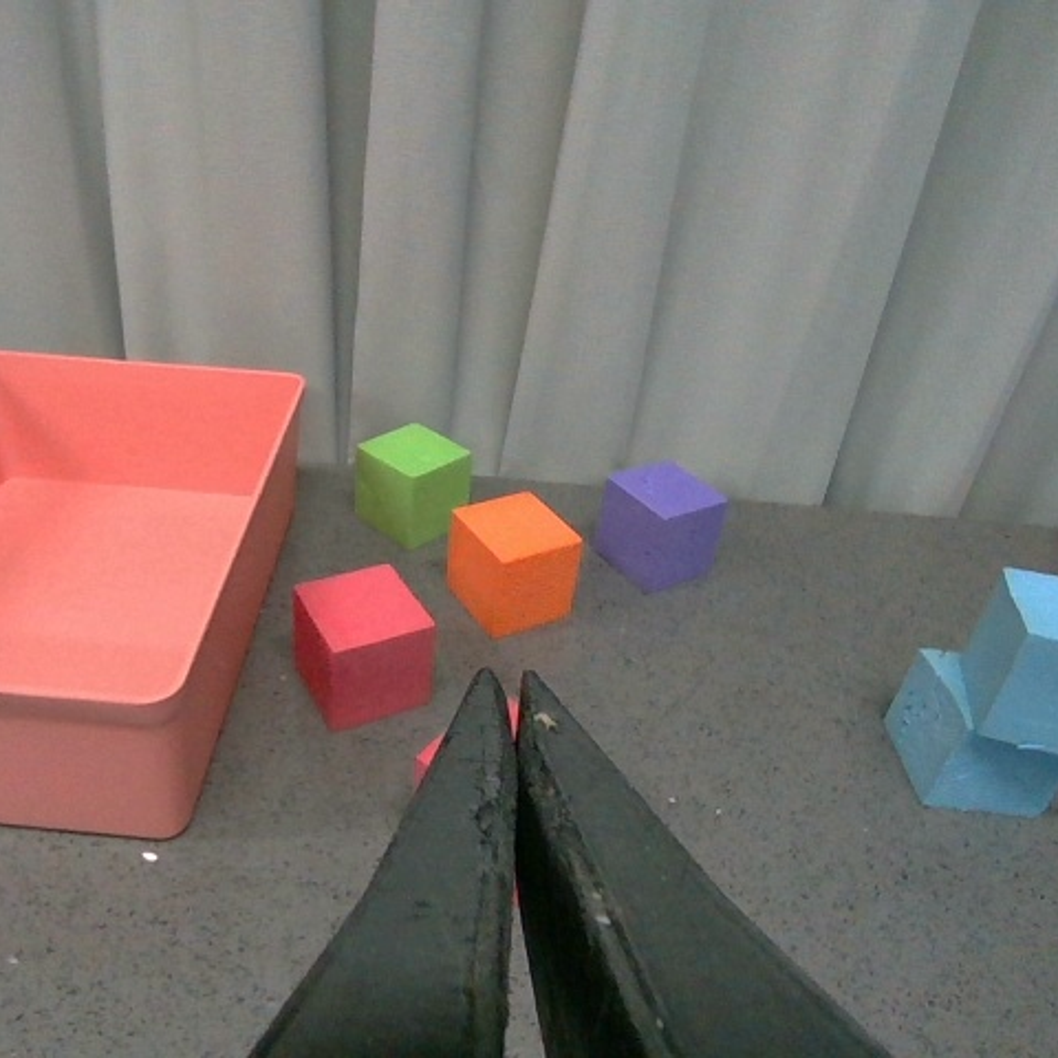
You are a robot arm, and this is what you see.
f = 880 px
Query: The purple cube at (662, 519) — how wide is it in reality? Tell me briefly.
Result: Just about 82 millimeters.
